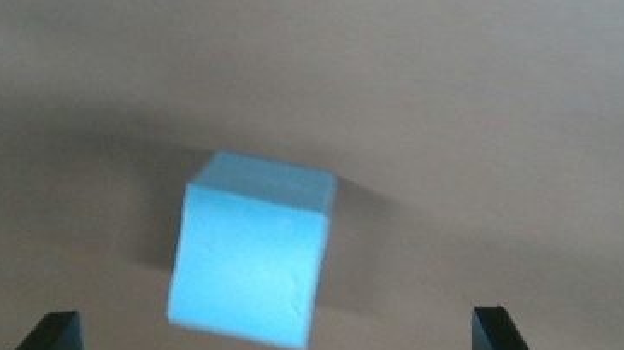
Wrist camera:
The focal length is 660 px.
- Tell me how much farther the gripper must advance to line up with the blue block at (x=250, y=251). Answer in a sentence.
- Moving straight along its axis, the tool tip reaches the level of the blue block at (x=250, y=251) after 4 inches.
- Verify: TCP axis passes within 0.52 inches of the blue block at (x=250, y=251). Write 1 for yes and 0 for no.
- 0
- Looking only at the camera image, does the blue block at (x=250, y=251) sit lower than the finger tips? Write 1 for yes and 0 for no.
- 0.
